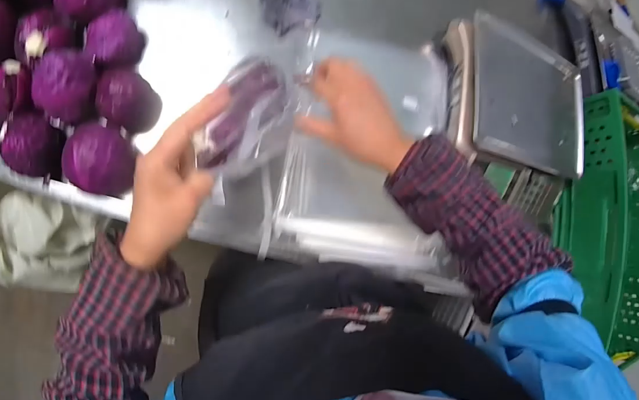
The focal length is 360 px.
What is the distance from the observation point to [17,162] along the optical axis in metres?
0.384

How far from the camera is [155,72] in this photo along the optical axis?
532 mm

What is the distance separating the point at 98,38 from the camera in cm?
41.4

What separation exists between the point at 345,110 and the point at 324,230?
0.862 ft

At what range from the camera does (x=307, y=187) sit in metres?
0.567

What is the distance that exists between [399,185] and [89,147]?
1.277 ft

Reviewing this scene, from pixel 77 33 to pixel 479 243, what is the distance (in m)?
0.655

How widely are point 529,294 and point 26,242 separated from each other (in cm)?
107.3

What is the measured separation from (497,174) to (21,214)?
1107mm

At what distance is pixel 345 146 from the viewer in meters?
0.372

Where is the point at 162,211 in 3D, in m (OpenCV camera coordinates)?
(-0.122, 0.010, 0.262)

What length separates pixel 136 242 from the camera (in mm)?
262

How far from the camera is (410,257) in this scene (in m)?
0.592

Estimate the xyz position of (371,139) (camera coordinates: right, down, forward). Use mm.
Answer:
(56, -62, 370)

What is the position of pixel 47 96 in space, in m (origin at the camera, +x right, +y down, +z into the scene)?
(-0.375, -0.149, 0.380)

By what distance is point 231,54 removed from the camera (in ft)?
1.801

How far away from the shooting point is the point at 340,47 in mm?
579

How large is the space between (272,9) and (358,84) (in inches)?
10.36
